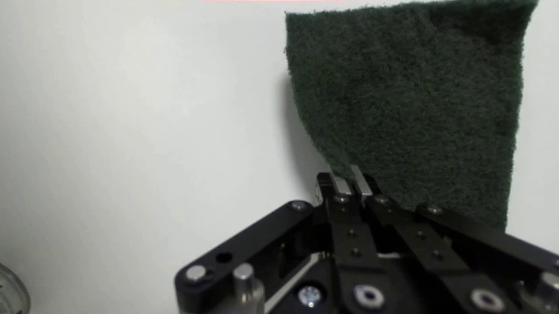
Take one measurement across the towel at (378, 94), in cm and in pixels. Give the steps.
Physical span ~ 11.8 cm
Endpoints: (291, 82), (518, 114)
Span in pixels = sqrt((518 - 291)**2 + (114 - 82)**2) = 229 px
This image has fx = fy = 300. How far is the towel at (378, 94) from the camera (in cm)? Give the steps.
Depth = focal length * physical span / span in pixels = 300 * 11.8 / 229 = 15.5 cm
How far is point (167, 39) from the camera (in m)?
0.172
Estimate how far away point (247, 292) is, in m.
0.086
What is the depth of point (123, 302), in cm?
24.9
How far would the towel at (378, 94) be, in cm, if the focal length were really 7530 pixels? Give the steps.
Depth = focal length * physical span / span in pixels = 7530 * 11.8 / 229 = 388.0 cm
